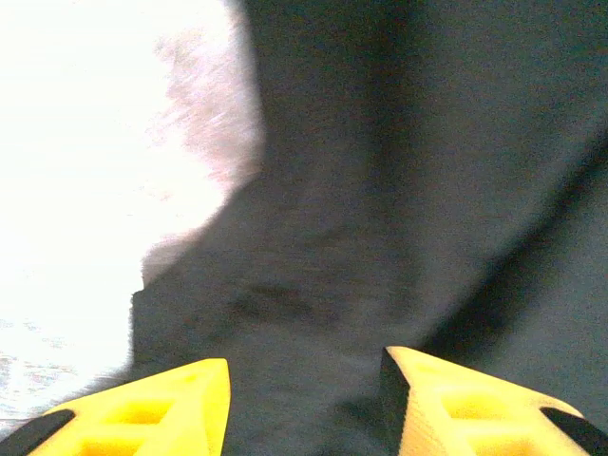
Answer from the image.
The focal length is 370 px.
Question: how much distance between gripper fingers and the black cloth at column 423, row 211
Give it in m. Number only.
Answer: 0.09

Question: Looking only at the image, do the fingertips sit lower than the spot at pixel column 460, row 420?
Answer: no

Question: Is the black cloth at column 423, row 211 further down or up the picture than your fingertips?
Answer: up

